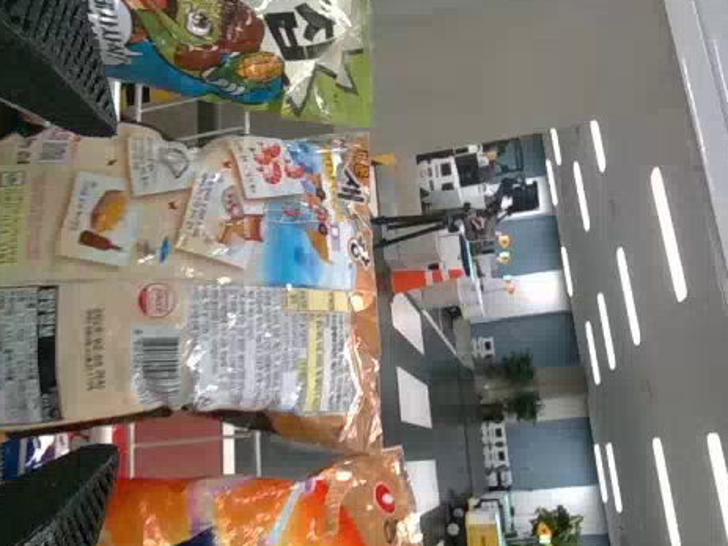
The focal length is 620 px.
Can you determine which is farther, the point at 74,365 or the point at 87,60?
the point at 74,365

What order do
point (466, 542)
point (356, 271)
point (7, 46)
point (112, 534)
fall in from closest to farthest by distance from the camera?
point (7, 46) < point (112, 534) < point (356, 271) < point (466, 542)

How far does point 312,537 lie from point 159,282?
0.132m

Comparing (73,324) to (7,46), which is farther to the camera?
(73,324)

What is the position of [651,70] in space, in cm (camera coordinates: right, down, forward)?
(84.9, -60.1, 183.3)

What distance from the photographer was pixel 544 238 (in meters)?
8.148

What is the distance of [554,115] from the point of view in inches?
81.06

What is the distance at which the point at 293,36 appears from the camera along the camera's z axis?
0.358m

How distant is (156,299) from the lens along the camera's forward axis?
26.7 centimetres

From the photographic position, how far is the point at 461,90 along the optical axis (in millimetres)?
1950

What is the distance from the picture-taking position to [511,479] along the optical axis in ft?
25.815

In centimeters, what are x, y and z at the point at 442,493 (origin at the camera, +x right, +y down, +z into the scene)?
(80.1, 225.3, 626.4)

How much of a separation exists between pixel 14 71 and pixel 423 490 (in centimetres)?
594.1

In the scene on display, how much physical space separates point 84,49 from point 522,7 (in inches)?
66.10

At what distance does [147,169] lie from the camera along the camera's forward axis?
0.279 m

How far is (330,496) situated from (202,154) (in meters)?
0.170

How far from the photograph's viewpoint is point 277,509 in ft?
0.892

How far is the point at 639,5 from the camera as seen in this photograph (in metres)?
1.592

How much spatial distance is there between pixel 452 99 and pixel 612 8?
0.547 meters

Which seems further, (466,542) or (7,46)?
(466,542)

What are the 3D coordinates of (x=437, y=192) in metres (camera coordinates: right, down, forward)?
(0.880, -0.957, 7.432)

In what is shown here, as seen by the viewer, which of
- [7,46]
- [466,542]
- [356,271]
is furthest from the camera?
[466,542]

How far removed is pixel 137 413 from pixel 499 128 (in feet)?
6.690
